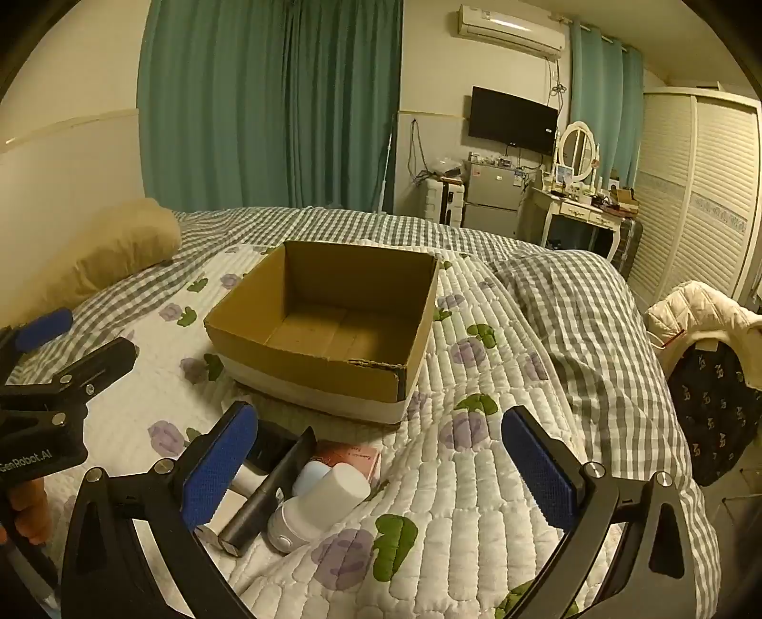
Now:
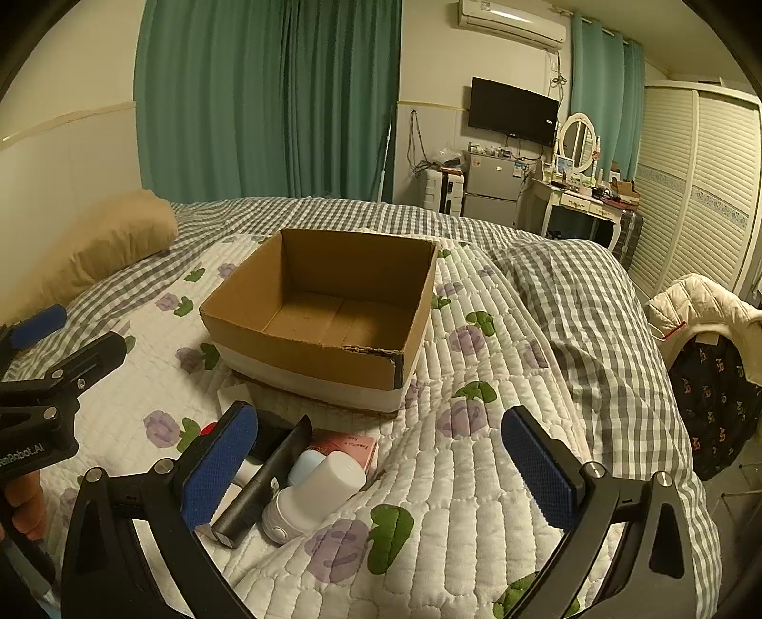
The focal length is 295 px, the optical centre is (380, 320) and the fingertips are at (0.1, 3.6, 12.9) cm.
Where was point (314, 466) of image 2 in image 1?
[319, 477]
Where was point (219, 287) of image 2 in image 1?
[222, 298]
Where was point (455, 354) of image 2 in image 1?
[457, 366]
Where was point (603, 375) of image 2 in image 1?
[602, 387]
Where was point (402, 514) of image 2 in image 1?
[406, 523]
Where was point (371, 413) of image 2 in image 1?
[375, 425]
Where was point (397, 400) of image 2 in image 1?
[400, 412]
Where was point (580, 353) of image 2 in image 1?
[579, 365]
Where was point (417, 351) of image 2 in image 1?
[419, 363]
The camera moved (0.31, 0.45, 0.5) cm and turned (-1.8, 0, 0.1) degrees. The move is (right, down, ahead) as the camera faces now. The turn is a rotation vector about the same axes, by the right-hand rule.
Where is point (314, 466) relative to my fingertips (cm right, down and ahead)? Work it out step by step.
Same point in image 1: (319, 477)
Lens distortion: too large to triangulate
Depth ≈ 22.3 cm
Right of the camera ≈ -5.6 cm
Down from the camera ≈ 12.4 cm
From the fingertips = (right, down, depth) - fingertips = (-5.6, 12.4, 22.3) - (0.1, 3.6, 12.9) = (-5.7, 8.8, 9.4) cm
Between the fingers? no
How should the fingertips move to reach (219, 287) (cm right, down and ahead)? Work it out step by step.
Same point in image 1: (222, 298)
Lens distortion: too large to triangulate
Depth ≈ 29.5 cm
Right of the camera ≈ -18.2 cm
Down from the camera ≈ -3.7 cm
From the fingertips = (right, down, depth) - fingertips = (-18.2, -3.7, 29.5) - (0.1, 3.6, 12.9) = (-18.3, -7.3, 16.6) cm
Between the fingers? no
